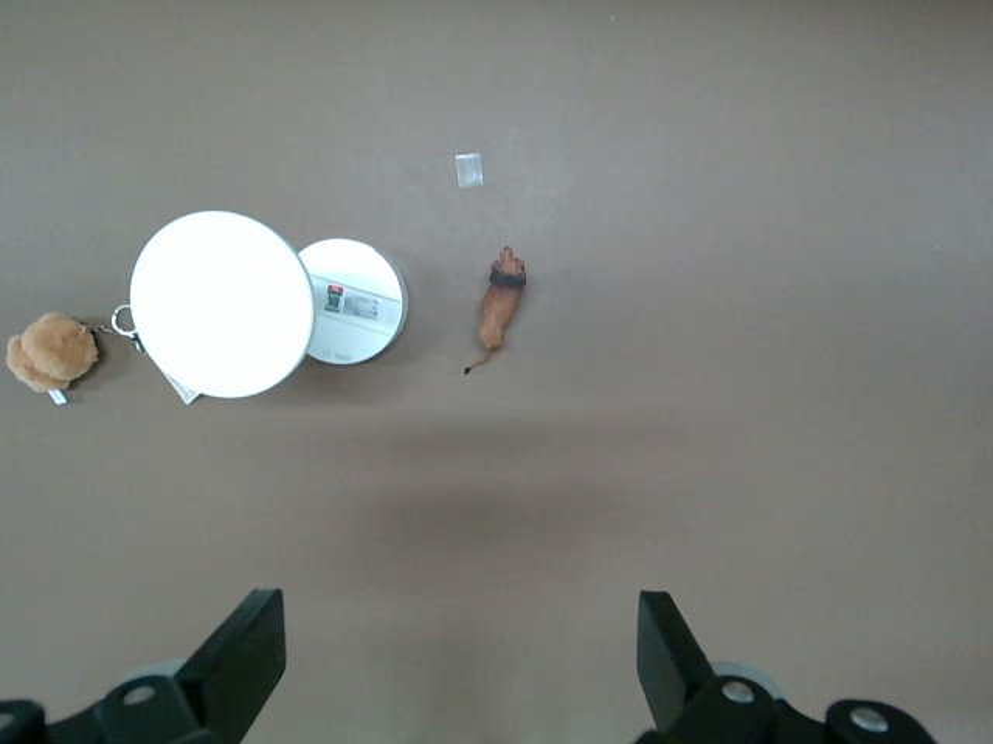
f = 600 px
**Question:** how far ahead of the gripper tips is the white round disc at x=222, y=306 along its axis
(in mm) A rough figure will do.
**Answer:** 221 mm.

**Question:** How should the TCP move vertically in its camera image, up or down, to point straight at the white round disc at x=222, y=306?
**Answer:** Up.

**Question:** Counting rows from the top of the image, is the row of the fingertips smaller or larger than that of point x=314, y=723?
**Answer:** Smaller.

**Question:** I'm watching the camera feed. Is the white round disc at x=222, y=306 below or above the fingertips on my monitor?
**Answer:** Above.

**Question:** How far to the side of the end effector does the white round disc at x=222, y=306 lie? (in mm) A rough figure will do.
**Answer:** Left by 165 mm.

